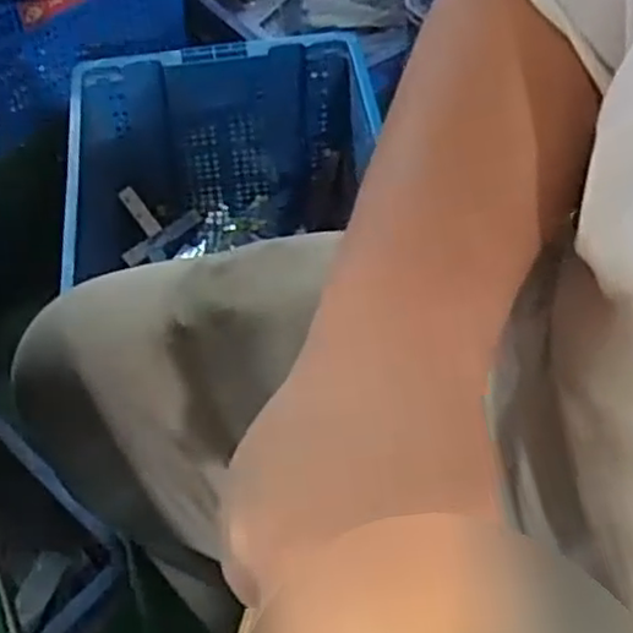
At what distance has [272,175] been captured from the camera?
1.293 metres

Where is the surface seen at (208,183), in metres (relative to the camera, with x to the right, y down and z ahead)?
(-0.176, -0.218, 1.284)

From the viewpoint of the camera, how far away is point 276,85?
1168 millimetres

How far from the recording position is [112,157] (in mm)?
1208

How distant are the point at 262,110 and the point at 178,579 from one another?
722 millimetres

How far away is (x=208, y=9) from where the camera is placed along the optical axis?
5.017ft

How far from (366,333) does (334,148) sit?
101.2 cm

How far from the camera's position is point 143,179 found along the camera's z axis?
1250mm

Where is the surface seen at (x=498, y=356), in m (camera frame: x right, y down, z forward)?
(0.063, 0.013, 0.295)

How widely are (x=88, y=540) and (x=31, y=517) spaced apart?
0.075 m

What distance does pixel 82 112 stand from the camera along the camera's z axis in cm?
113.3

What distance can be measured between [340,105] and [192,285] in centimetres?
78.4

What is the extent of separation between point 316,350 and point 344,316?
0.057 feet

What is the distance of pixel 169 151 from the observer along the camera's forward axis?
122.5 cm

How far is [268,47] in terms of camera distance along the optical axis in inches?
44.01

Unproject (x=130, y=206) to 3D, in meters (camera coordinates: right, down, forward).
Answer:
(-0.304, -0.181, 1.278)

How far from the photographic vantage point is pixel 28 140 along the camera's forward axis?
1521 mm
